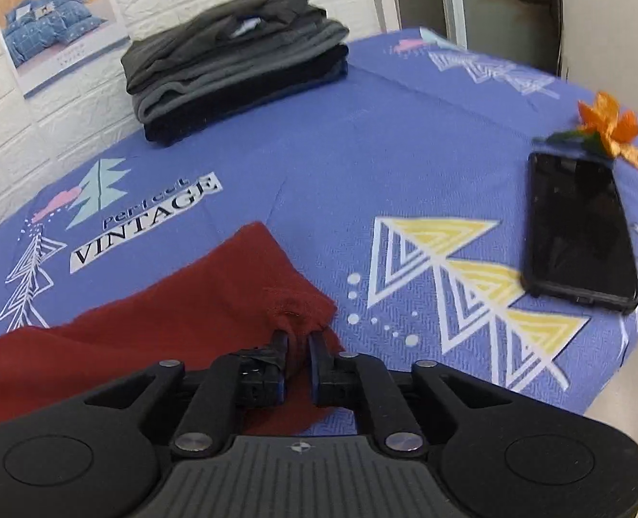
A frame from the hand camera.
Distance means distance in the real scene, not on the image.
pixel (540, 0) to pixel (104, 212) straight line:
1213 millimetres
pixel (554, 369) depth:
125 millimetres
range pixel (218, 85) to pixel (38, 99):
333 millimetres
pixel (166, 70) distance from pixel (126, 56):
112 millimetres
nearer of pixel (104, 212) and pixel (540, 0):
Pixel (104, 212)
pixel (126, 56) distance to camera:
371 millimetres
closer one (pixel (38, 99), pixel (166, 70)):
Pixel (166, 70)
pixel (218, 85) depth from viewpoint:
368 millimetres
